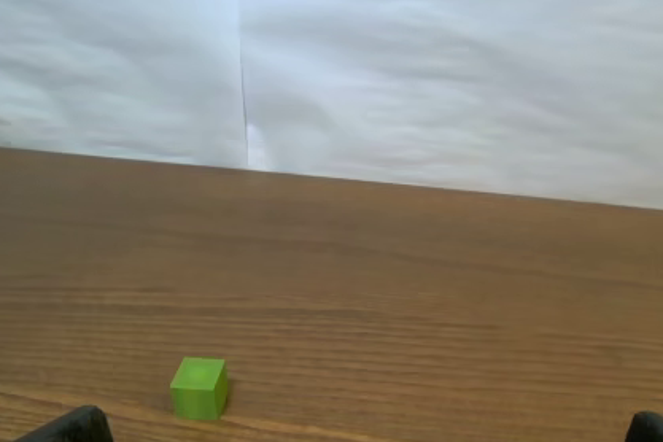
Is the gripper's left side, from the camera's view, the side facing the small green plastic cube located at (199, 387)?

yes

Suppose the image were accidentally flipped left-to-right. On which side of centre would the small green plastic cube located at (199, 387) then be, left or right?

right

